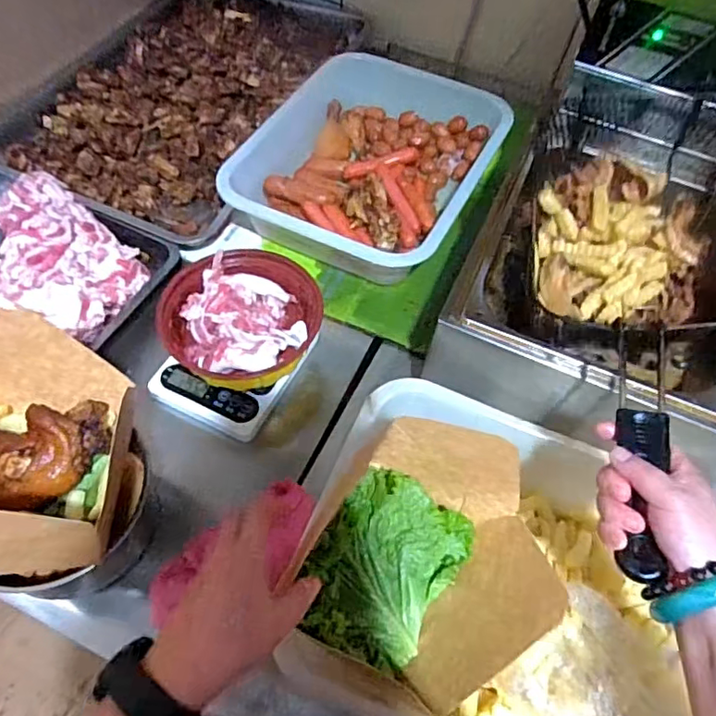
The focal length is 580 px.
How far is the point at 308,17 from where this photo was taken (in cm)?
99.5

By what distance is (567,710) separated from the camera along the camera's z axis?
0.441 meters

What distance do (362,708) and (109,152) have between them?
762 mm

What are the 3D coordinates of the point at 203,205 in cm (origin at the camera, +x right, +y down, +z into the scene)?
(-21.4, -21.2, 80.1)

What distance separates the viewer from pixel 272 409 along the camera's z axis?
65.6cm

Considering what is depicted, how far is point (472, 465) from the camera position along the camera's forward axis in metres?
0.496

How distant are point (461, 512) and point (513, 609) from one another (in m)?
0.114

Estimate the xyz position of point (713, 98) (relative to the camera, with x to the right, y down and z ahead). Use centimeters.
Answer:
(38.1, -27.8, 61.7)

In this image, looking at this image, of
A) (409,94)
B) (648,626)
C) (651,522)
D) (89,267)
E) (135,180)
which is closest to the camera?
(651,522)

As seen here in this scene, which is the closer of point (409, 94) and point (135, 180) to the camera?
point (135, 180)

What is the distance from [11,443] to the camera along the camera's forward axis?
471mm

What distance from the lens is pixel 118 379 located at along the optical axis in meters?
0.508

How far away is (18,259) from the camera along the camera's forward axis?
63.5 cm

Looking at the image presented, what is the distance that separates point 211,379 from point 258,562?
27.3 cm

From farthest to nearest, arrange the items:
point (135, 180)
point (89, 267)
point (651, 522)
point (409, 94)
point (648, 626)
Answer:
1. point (409, 94)
2. point (135, 180)
3. point (89, 267)
4. point (648, 626)
5. point (651, 522)

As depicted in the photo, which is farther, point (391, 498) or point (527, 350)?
point (527, 350)

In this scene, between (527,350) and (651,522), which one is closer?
(651,522)

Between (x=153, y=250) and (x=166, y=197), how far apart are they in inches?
4.81

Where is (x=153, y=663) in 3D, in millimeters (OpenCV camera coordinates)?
(-115, 171, 323)

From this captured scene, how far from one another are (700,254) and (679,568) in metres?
0.326

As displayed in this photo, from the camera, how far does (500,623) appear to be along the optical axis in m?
0.425

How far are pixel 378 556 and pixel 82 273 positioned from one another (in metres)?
0.458

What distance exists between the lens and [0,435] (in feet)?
1.557
